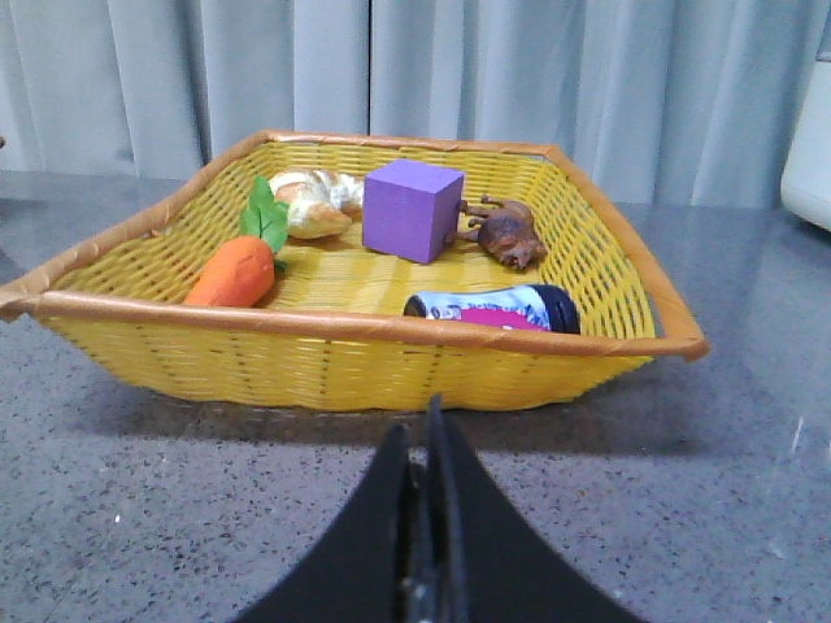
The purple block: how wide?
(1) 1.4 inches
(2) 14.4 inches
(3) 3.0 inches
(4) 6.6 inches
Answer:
3
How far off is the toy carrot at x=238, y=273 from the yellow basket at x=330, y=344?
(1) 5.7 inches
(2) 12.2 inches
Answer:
1
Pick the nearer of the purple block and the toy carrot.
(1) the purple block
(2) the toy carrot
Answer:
2
